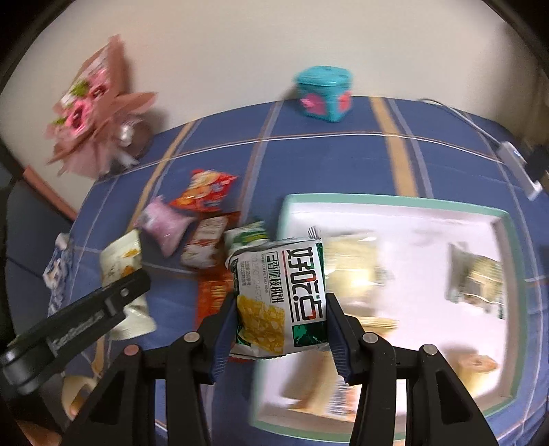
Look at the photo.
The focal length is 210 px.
7cm: is the pale wrapped bun @ (x=353, y=261) farther than that from the camera? (Y/N)
Y
does the green striped packet @ (x=247, y=233) exceed 47cm in distance from the camera
(Y/N)
N
How far away does pixel (x=170, y=194) sit from the point where this was shot? Tell me briefly.
About 32.0cm.
At what distance from the camera does pixel (x=397, y=276) appear? Tell me briefly.
About 18.2cm from the camera.
Which is closer: pixel (x=179, y=265), pixel (x=346, y=370)? Tell me briefly.
Pixel (x=346, y=370) is closest.
Range to pixel (x=326, y=160)? Tell me briefly.
The camera is 26.8cm from pixel (x=326, y=160).
camera to pixel (x=257, y=192) distance pls
Tell me briefly.
27.0cm or so.
Distance, the green striped packet @ (x=247, y=233) to the pale wrapped bun @ (x=353, y=261)? Tell me briefly.
The distance is about 10.9cm.
